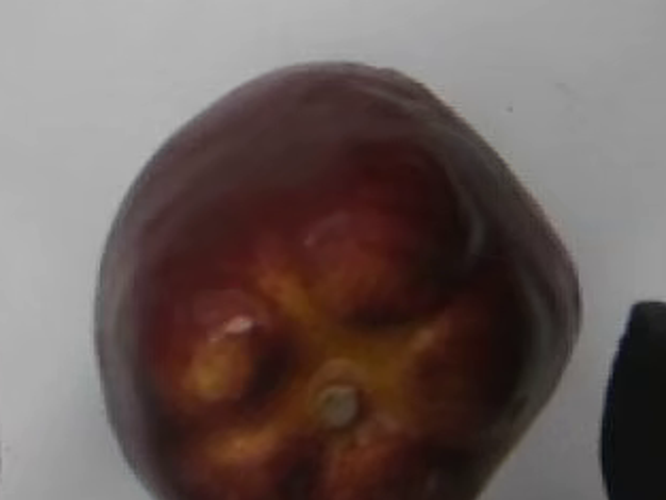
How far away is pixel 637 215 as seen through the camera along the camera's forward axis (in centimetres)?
18.6

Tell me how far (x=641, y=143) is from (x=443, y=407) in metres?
0.086

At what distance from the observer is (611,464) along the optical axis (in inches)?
4.81

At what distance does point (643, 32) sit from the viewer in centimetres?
17.8

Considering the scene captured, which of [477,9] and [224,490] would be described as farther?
[477,9]

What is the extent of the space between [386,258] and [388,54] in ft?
0.254

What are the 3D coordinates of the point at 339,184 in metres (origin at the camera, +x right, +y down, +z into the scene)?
(0.001, -0.007, 0.116)

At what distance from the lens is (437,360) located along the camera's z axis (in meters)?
0.116

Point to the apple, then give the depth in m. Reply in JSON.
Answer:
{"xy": [335, 307], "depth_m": 0.113}

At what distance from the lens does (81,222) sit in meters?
0.192

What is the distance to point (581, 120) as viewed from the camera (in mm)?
182

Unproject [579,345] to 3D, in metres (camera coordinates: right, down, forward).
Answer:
(0.045, 0.017, 0.192)

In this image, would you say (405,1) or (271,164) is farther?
(405,1)

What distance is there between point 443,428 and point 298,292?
0.023 metres

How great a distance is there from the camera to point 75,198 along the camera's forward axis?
0.191 m

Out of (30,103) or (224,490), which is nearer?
(224,490)

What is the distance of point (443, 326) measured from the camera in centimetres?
11.6
